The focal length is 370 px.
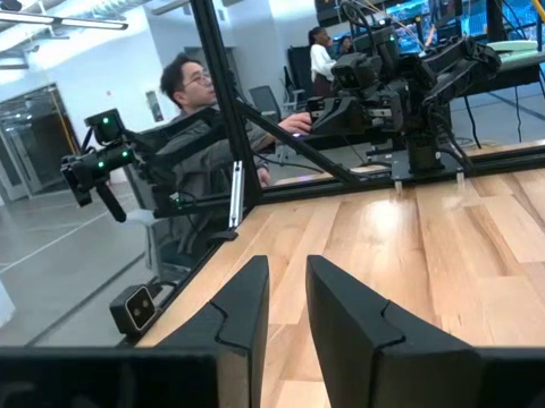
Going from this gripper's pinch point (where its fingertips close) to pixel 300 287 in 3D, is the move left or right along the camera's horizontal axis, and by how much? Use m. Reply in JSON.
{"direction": "right", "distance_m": 0.030}

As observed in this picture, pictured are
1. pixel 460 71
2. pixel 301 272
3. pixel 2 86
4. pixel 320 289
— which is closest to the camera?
pixel 320 289

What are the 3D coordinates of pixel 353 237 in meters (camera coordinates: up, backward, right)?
(-0.052, -0.576, 0.125)

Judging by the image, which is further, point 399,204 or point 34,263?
point 34,263

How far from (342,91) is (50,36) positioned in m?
5.24

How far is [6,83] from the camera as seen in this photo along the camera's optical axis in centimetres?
454.0

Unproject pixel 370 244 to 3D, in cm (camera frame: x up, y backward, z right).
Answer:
(-5.9, -54.3, 14.2)

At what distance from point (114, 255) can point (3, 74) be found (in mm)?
3344

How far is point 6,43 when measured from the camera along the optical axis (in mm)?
4386

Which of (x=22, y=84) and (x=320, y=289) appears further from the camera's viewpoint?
(x=22, y=84)

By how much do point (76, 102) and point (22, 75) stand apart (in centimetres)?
71.1

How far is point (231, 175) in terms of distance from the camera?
883mm

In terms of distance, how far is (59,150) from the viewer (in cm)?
483.7

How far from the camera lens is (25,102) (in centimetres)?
463.5

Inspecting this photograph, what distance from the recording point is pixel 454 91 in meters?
0.70

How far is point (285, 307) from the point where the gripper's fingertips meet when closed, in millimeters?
353

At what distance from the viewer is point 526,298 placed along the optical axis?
36.7 cm

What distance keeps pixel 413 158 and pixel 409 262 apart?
31.7 cm

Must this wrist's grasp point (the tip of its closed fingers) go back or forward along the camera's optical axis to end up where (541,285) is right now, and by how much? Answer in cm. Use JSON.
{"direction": "forward", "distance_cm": 27.0}

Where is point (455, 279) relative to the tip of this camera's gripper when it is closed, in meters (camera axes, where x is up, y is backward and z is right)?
(-0.065, -0.310, 0.199)

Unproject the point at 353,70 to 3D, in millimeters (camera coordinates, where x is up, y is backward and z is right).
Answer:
(200, -561, 122)

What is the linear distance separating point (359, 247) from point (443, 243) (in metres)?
0.11

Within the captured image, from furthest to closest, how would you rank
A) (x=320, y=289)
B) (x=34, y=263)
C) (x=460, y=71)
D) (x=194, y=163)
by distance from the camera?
(x=34, y=263)
(x=194, y=163)
(x=460, y=71)
(x=320, y=289)

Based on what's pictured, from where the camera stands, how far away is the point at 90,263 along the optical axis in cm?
289.9

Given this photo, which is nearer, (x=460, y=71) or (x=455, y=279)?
(x=455, y=279)

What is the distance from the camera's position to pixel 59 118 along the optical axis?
4756 millimetres

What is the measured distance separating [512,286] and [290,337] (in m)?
0.24
